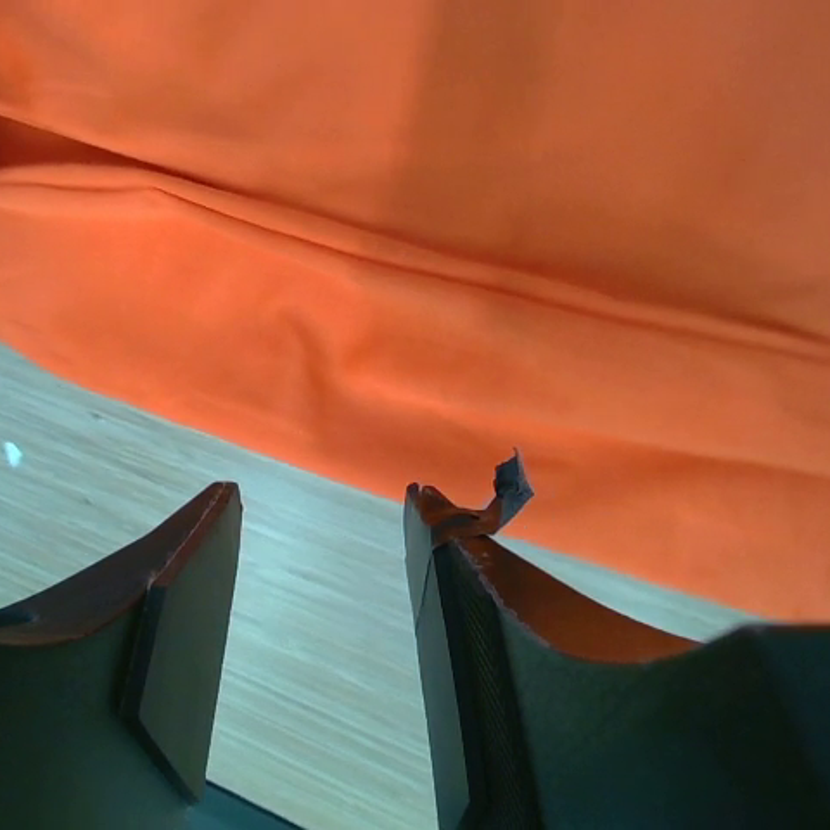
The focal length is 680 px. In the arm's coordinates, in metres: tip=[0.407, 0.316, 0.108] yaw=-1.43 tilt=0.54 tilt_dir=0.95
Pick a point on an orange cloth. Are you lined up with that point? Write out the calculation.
Orange cloth: at (396, 241)
Going straight down, the gripper lands at: (424, 358)
Offset right in the picture ≈ -0.012 m
Offset up in the picture ≈ 0.035 m
Picture right, in the arm's axes = (cos(yaw), sin(yaw)) = (cos(-1.43), sin(-1.43)) = (0.140, -0.990)
Picture up, in the arm's axes = (-sin(yaw), cos(yaw)) = (0.990, 0.140)
Move = offset right * picture right + offset up * picture up = -0.012 * (0.140, -0.990) + 0.035 * (0.990, 0.140) = (0.033, 0.017) m
New position = tip + move = (0.407, 0.316) + (0.033, 0.017) = (0.440, 0.333) m
Length of the move = sqrt(0.033^2 + 0.017^2) = 0.037 m
Lined up (within 0.02 m)? 0.037 >= 0.02, so no
